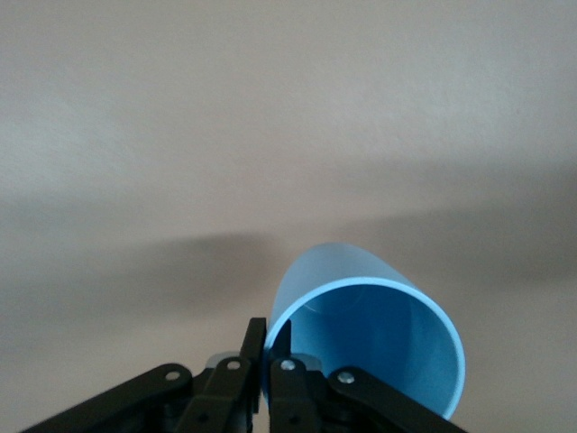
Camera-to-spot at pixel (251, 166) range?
Approximately 32.9 cm
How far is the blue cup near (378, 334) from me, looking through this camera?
Approximately 20.5 cm
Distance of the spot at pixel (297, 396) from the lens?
Approximately 9.9 cm
